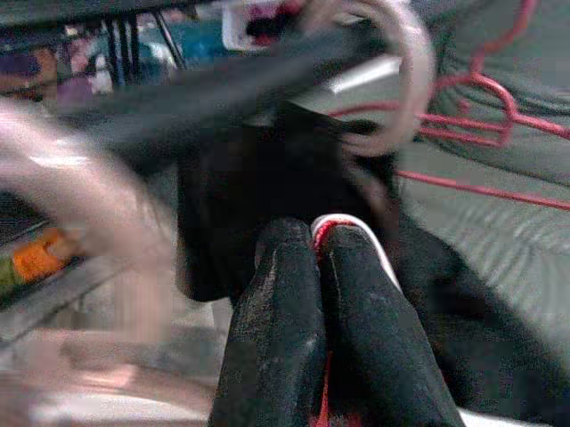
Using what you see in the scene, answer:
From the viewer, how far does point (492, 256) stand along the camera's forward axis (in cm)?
62.4

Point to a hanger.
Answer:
(363,226)

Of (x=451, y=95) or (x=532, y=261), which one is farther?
(x=451, y=95)

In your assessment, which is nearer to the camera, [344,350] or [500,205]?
[344,350]

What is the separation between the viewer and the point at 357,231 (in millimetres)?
88

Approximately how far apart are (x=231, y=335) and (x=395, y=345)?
0.090ft

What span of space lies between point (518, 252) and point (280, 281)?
70.2 centimetres

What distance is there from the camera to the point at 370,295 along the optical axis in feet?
0.206

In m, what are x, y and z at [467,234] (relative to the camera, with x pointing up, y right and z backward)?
(-0.040, 0.329, -0.666)

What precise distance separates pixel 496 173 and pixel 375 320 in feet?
3.095

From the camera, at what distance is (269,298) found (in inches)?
2.45

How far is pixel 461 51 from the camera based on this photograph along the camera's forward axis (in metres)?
0.947

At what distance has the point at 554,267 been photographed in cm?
60.3

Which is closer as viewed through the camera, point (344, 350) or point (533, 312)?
point (344, 350)

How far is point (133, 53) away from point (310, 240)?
0.975 metres

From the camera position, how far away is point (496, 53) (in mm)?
893

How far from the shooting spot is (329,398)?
0.201ft

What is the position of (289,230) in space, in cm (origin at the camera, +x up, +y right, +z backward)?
(-0.4, 0.0, -8.1)
